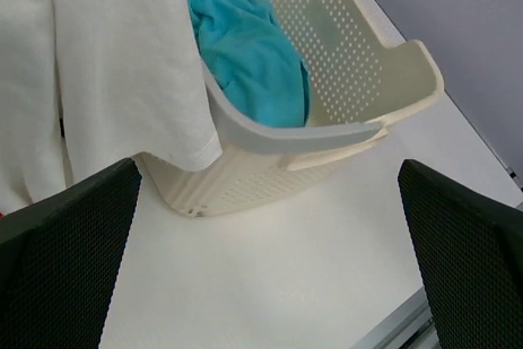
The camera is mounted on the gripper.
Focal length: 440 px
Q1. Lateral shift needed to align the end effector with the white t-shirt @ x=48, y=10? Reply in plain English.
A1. 8.5 cm to the left to line up with the white t-shirt @ x=48, y=10.

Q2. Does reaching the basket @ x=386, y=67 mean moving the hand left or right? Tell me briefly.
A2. Right, no doubt.

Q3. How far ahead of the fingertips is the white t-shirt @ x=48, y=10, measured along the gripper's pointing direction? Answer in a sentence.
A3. It's 5.5 cm.

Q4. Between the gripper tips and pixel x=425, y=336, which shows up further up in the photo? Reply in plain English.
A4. The gripper tips are further up in the photo.

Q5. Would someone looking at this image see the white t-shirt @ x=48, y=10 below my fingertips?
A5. No.

